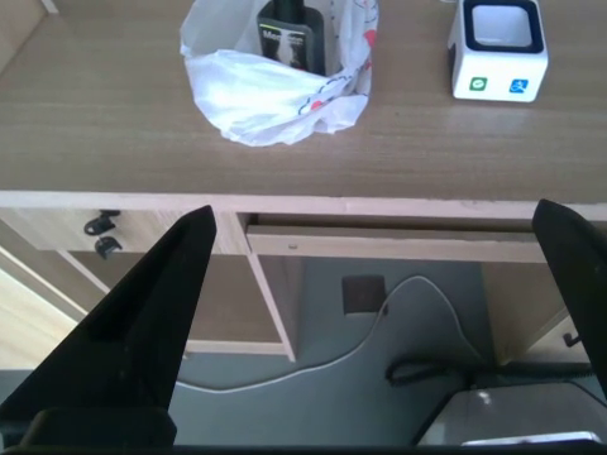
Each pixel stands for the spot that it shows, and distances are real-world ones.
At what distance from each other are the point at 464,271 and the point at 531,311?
338mm

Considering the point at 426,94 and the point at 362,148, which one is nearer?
the point at 362,148

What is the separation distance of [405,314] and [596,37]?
717 mm

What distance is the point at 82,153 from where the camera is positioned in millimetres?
465

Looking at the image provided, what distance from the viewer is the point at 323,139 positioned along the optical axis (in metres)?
0.455

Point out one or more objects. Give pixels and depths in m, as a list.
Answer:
- scanner (501, 48): 0.436 m
- bag (273, 76): 0.402 m

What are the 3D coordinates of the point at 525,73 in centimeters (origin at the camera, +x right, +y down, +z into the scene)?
(24.2, -16.7, 43.9)

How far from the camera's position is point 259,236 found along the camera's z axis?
51.5 centimetres

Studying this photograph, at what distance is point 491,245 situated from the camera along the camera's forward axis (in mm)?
494

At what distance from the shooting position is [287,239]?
0.518 meters

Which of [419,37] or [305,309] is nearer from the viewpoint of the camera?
[419,37]

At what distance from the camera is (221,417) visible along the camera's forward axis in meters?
0.965

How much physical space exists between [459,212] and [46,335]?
77.7 cm

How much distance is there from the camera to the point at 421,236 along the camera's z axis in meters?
0.496

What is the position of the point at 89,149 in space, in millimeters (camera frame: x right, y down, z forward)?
(-229, -83, 468)

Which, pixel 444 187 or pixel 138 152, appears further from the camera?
pixel 138 152

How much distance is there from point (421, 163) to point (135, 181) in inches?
11.51

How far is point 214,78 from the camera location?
0.419 m
